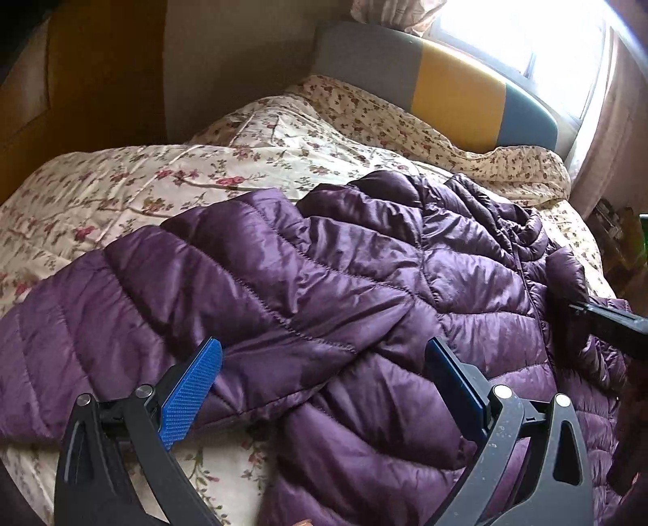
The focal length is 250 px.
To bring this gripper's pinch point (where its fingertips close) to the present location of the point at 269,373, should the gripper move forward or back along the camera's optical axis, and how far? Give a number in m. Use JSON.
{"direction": "back", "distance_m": 0.031}

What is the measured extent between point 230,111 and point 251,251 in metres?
1.329

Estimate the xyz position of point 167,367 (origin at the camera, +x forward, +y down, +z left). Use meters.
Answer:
(0.095, 0.045, 0.074)

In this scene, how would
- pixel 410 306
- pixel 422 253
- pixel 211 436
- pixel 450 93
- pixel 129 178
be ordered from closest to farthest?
1. pixel 211 436
2. pixel 410 306
3. pixel 422 253
4. pixel 129 178
5. pixel 450 93

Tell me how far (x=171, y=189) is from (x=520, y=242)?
1.425 feet

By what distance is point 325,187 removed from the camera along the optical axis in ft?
0.719

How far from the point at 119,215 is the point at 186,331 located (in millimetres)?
194

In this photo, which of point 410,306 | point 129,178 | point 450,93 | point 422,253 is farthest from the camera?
point 450,93

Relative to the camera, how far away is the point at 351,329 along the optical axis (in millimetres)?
124

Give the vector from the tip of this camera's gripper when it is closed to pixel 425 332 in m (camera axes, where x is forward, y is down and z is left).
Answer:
(0.010, 0.003, -0.062)

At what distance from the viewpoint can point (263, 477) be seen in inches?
3.62

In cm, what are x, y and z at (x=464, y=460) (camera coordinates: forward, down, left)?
(9.3, 10.5, -7.8)

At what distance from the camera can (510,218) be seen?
298mm

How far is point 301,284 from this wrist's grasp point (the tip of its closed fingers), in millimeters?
31

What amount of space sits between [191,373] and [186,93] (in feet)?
5.187

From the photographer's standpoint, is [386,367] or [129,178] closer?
[386,367]

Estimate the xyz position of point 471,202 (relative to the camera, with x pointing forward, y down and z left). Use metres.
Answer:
(0.259, -0.085, -0.181)

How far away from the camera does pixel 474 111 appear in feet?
2.181

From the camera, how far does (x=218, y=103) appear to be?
3.388 feet

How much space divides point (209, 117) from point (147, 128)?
1.360 ft

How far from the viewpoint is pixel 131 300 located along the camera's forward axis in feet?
0.377

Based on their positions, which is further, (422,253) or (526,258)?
(526,258)

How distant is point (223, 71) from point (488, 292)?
1430mm

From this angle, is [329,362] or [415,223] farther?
[415,223]

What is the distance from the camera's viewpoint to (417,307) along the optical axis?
0.496 feet

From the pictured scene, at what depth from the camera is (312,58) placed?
0.635m

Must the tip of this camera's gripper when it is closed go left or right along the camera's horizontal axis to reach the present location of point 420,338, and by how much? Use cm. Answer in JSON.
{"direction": "right", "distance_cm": 5.8}
